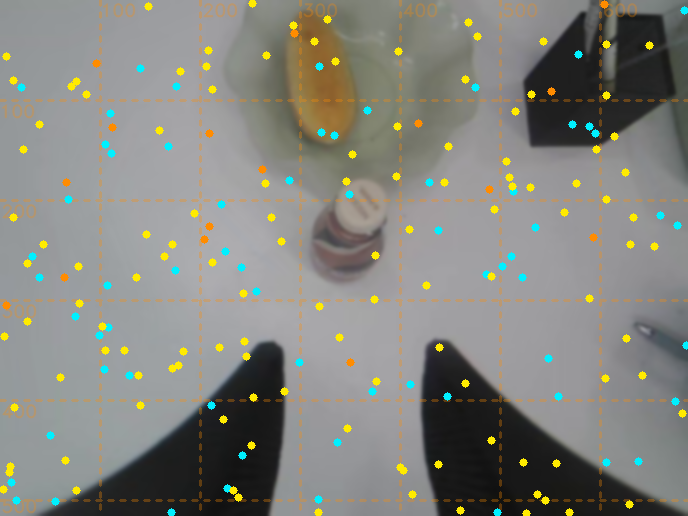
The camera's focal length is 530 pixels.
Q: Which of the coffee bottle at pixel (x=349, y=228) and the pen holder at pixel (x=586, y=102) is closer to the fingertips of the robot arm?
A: coffee bottle
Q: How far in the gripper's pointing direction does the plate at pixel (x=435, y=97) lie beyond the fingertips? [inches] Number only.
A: 15.9
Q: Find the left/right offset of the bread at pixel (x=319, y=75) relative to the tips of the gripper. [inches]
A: left by 1.0
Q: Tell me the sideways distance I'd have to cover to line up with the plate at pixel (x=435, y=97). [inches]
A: right by 3.1
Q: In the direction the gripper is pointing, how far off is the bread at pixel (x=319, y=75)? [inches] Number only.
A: 14.1
